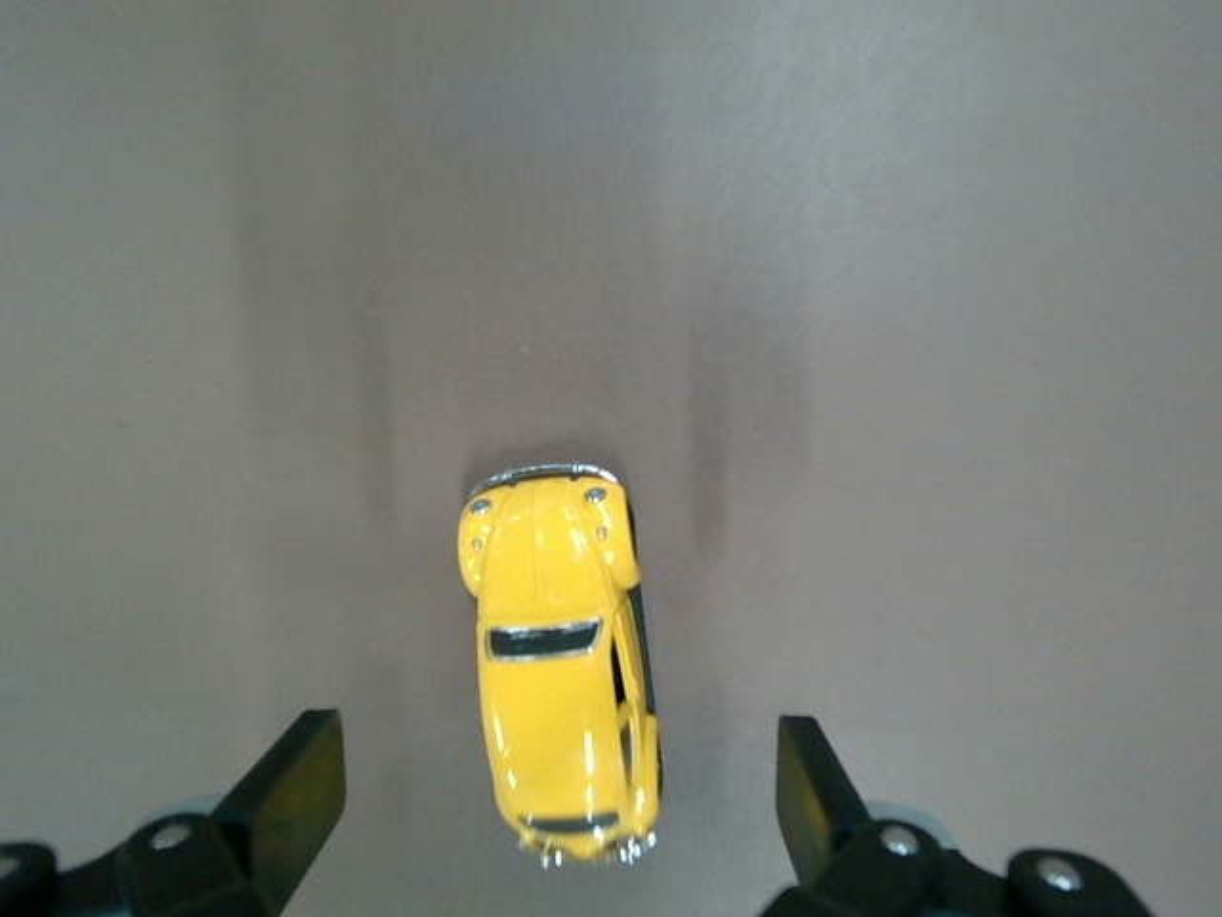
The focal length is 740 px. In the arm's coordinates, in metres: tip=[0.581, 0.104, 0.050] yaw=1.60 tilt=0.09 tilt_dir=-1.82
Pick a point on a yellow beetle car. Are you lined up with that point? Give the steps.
Yellow beetle car: at (545, 530)
Spot straight below the gripper: (577, 697)
Offset right in the image ~ -0.009 m
Offset up in the image ~ 0.040 m
Image right, in the arm's axes = (cos(yaw), sin(yaw)) = (cos(1.60), sin(1.60)) = (-0.029, 1.000)
Image up, in the arm's axes = (-sin(yaw), cos(yaw)) = (-1.000, -0.029)
Move = offset right * image right + offset up * image up = -0.009 * (-0.029, 1.000) + 0.040 * (-1.000, -0.029) = (-0.040, -0.010) m
Goal = tip + move = (0.581, 0.104) + (-0.040, -0.010) = (0.541, 0.094) m
Length of the move = sqrt((-0.040)**2 + (-0.010)**2) = 0.041 m
Lined up (within 0.02 m)? 0.041 >= 0.02, so no
